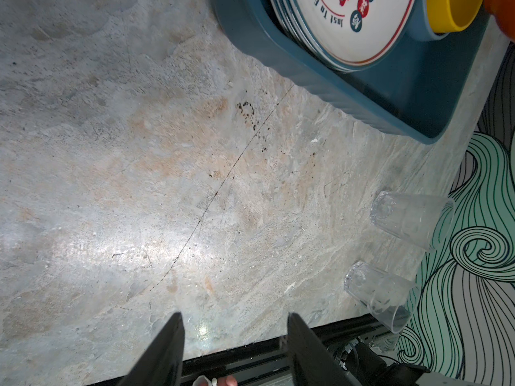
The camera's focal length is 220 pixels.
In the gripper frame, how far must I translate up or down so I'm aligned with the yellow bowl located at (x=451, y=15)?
14.9 centimetres up.
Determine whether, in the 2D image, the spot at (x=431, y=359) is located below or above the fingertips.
Below.
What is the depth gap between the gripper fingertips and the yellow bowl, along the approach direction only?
23.0 centimetres.
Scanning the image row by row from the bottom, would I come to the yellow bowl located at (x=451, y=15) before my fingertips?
No.
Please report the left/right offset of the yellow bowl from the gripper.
23.8 centimetres right.
